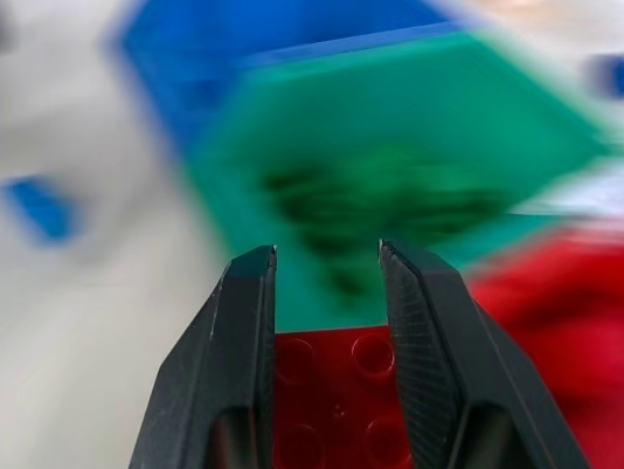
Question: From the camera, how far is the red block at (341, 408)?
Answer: Close to 8.5 cm.

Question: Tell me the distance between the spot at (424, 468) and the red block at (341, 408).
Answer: Approximately 2.0 cm.

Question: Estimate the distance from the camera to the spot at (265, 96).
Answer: Somewhere near 19.6 cm.

